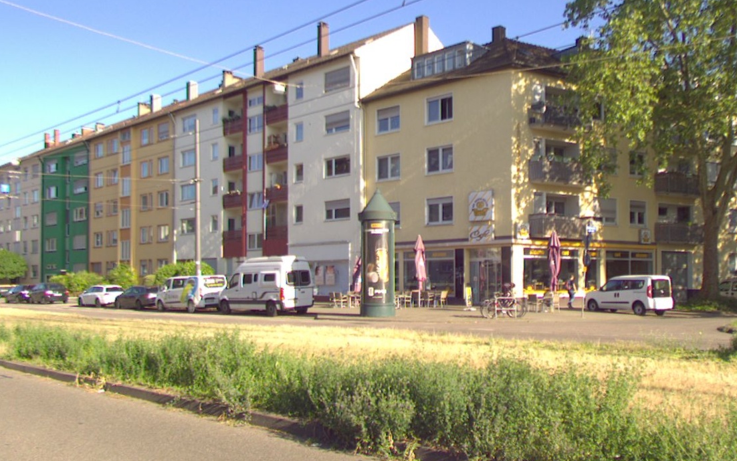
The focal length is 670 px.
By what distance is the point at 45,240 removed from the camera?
7686cm

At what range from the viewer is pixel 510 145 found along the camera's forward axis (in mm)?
34648

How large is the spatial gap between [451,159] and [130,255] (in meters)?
36.2

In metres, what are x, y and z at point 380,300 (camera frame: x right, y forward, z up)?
(0.55, 28.21, -2.88)

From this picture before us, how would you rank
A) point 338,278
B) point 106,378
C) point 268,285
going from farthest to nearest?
point 338,278
point 268,285
point 106,378

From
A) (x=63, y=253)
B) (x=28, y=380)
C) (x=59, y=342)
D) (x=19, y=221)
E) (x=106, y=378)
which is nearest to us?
(x=106, y=378)

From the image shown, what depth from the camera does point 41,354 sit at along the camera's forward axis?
38.1 ft

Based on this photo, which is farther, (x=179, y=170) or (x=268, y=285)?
(x=179, y=170)

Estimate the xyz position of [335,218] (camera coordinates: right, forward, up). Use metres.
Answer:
(-2.06, 43.44, 0.76)

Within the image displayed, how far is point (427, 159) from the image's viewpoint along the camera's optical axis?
38.7 metres

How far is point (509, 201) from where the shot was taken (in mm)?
34416

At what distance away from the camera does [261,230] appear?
4896cm

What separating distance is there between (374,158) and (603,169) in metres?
14.7

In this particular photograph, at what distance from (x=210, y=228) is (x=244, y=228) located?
454 cm

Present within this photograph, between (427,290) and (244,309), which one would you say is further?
(427,290)

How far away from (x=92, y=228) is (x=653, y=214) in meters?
53.3

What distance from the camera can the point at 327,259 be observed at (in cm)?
4330

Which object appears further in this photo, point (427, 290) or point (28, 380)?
point (427, 290)

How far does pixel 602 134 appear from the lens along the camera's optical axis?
31636 mm

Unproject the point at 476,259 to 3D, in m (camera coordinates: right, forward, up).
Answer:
(6.31, 38.45, -1.61)

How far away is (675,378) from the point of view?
26.8 ft

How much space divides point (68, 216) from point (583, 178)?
2229 inches

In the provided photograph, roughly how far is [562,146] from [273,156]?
2125 cm
